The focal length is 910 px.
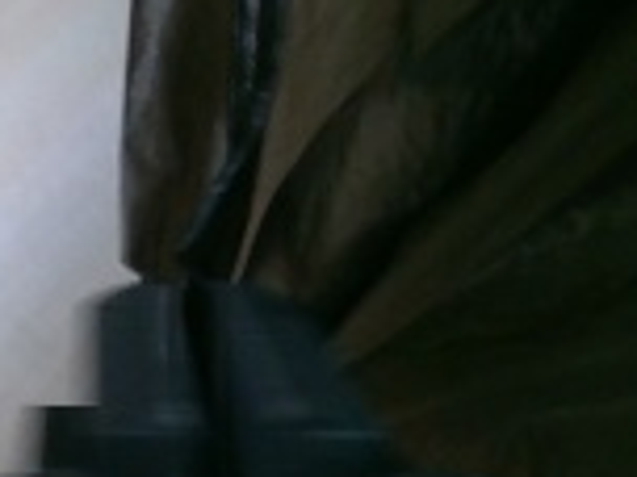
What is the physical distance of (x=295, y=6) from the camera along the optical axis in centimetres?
12.2

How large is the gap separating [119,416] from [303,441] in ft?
0.054

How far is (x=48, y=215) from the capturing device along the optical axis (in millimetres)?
217

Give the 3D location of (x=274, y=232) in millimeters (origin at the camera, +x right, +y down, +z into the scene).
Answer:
(-7, -1, 142)

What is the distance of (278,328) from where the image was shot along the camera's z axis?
97 mm

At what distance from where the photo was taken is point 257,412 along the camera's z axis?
0.261 ft

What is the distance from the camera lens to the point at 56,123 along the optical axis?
230 mm

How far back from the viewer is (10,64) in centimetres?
23.6

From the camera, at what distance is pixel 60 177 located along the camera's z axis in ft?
0.730

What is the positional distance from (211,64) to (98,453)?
0.226ft

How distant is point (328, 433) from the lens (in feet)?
0.256

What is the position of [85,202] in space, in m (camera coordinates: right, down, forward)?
(-0.057, -0.009, 0.220)

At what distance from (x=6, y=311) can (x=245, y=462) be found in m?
0.140

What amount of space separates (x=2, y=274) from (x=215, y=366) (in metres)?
0.132

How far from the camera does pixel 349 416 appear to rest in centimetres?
8.1

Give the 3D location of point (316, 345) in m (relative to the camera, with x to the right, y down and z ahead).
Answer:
(-0.001, 0.011, 0.094)
